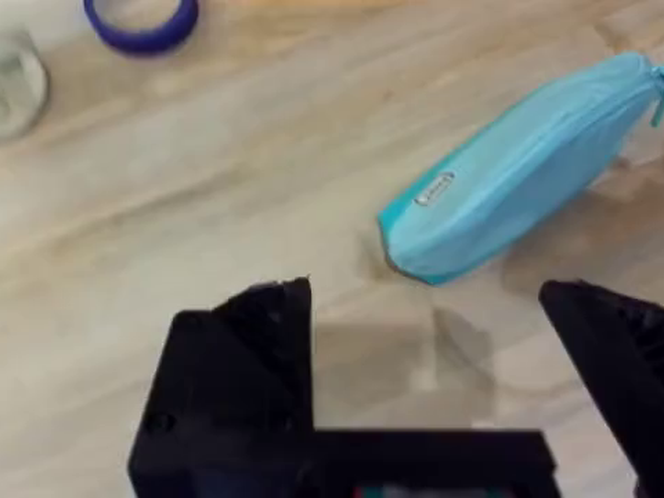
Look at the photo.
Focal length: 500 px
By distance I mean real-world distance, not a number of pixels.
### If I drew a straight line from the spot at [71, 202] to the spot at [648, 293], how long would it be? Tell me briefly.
Estimated: 18.9 in.

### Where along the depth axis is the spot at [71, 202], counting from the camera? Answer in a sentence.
It's roughly 16.4 in from the lens.

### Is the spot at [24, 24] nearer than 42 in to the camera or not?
yes

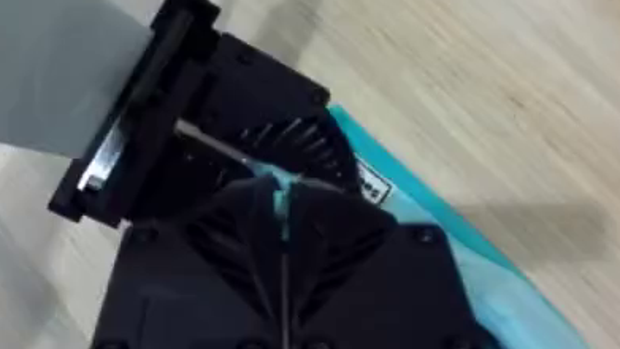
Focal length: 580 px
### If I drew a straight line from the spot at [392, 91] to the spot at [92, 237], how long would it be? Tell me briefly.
Estimated: 8.0 in.

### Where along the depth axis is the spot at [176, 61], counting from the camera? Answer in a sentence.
It's roughly 8.5 in from the lens.

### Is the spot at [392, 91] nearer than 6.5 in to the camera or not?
no

